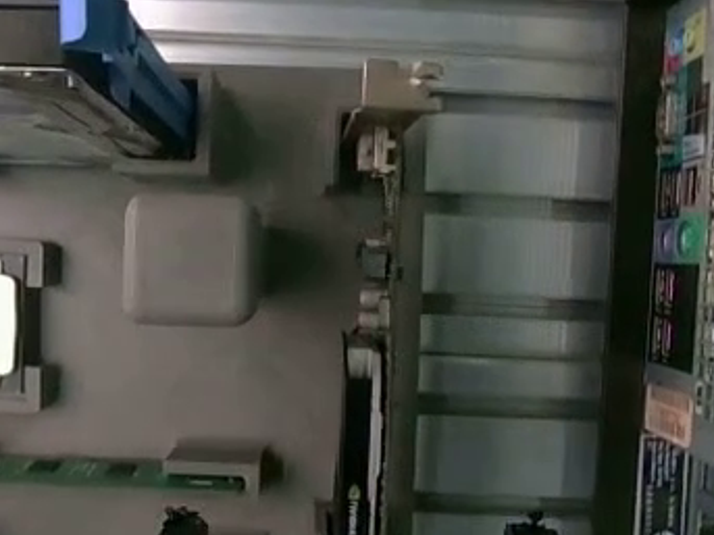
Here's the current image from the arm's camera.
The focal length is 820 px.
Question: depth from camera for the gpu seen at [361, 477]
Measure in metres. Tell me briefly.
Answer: Roughly 0.246 metres.

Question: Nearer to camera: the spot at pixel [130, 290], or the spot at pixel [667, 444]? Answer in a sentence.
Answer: Pretty sure it's the spot at pixel [130, 290].

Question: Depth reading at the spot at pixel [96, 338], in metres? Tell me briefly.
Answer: Roughly 0.318 metres from the viewpoint.

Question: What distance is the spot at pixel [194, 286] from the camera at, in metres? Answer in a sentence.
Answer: It's roughly 0.179 metres from the lens.

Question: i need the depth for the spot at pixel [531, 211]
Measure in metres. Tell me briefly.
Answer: Estimated at 0.330 metres.

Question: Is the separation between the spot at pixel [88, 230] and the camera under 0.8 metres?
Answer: Yes.

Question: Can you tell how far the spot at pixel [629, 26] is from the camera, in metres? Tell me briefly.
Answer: About 0.313 metres.

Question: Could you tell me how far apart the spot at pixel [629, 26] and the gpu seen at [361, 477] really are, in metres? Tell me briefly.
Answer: Around 0.196 metres.

